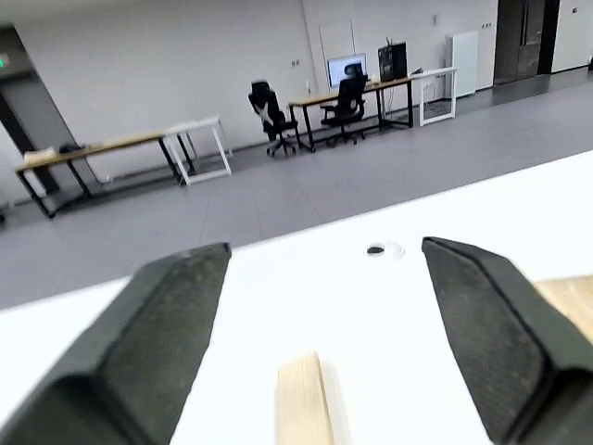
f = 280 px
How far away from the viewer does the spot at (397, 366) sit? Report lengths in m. 0.272
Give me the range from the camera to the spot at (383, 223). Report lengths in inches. 19.9
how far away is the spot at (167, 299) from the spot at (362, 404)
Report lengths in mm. 240
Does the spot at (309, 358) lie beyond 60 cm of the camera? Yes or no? no
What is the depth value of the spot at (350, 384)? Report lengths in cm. 26.4
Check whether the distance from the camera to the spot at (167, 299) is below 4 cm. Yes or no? no
